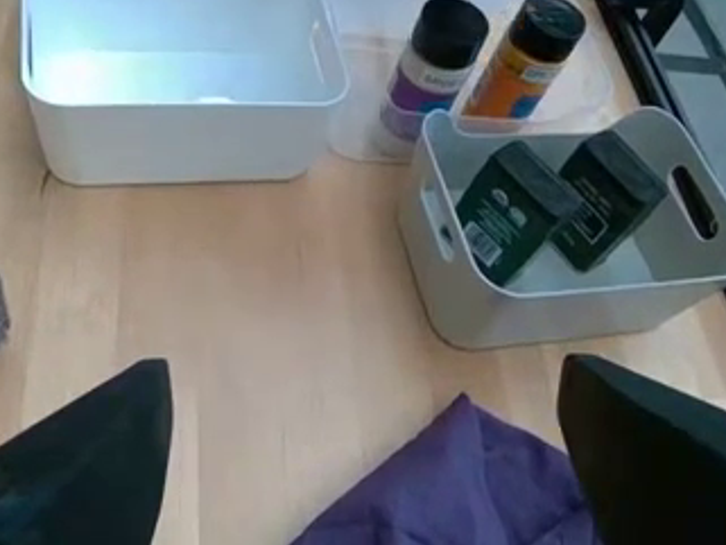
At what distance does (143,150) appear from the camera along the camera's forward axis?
440 mm

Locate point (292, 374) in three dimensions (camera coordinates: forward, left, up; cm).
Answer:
(43.5, 4.3, -6.1)

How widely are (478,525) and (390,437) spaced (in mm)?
70

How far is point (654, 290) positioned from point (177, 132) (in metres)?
0.30

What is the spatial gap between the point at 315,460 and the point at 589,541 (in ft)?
0.50

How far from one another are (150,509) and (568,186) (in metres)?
0.40

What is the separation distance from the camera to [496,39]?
661mm

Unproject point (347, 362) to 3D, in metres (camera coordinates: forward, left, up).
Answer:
(0.450, 0.011, -0.055)

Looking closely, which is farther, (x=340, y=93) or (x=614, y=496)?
(x=340, y=93)

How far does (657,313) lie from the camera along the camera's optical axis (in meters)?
0.49

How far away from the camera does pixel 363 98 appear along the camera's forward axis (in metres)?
0.58

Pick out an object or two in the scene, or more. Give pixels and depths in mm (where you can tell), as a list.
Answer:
- clear tray (363,3)
- orange jar (537,53): 503 mm
- purple-labelled jar (435,57): 473 mm

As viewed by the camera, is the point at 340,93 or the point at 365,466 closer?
the point at 365,466

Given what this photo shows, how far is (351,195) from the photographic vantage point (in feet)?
1.73

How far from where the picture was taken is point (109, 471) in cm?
7.9

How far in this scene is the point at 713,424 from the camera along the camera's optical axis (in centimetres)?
8.3

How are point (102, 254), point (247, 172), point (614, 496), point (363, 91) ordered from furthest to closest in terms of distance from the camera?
point (363, 91) > point (247, 172) > point (102, 254) > point (614, 496)

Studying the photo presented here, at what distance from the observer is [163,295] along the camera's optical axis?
44.1cm
